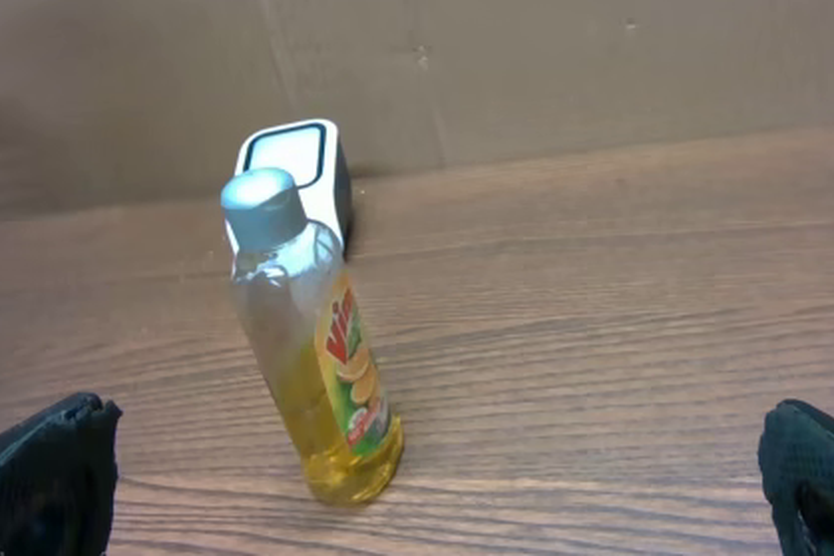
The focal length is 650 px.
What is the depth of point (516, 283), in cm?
44.9
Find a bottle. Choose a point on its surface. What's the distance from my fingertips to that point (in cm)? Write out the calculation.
Where the fingertips would meet: at (452, 432), depth ~ 9.5 cm
Bottle: at (293, 293), depth ~ 26.2 cm
Forward = object depth - fingertip depth = 26.2 - 9.5 = 16.7 cm
Right of the fingertips ~ -6.5 cm
Down from the fingertips ~ 0.5 cm
Total distance = sqrt(forward**2 + right**2 + down**2) = sqrt(16.7**2 + (-6.5)**2 + 0.5**2) = 17.9 cm
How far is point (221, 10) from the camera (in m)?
0.627
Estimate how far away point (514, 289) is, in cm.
44.2
